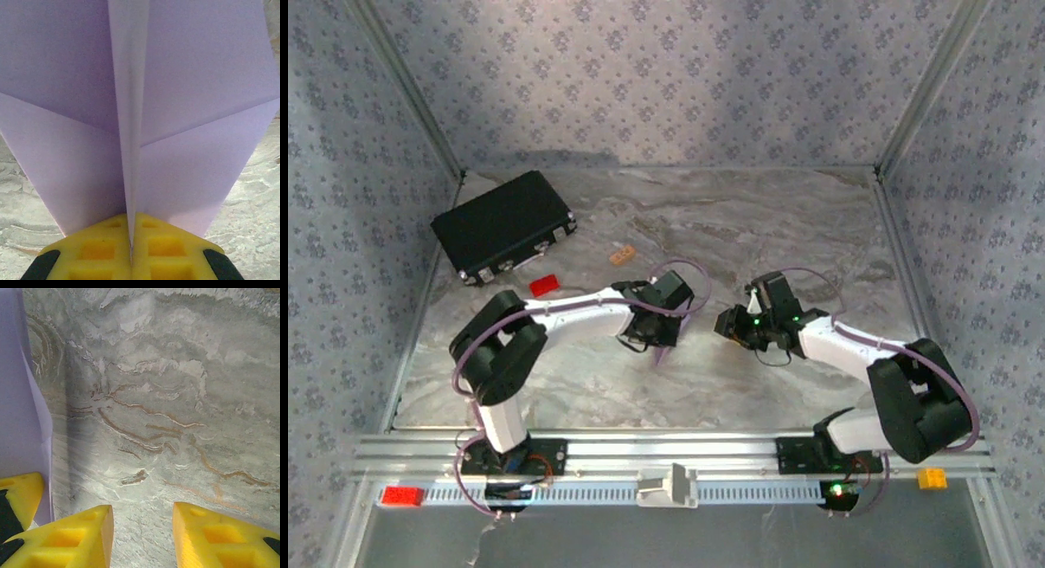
Prompt: Camera distance of the paper plane @ (83, 117) in cm?
Response: 7.3 cm

Prompt: Please report the distance between the lens and pixel (233, 71). I need it in cm.
Response: 7.8 cm

Prompt: At what distance from the camera does pixel (166, 196) appear in cm?
Response: 8.8 cm

Prompt: From the camera, how far is pixel (192, 14) in cm?
Response: 7.4 cm

Prompt: depth from camera for pixel (223, 121)
I need it in cm.
Response: 7.9 cm

Prompt: Work out how far pixel (249, 125) is from the camera's viewpoint. I need it in cm.
Response: 8.2 cm

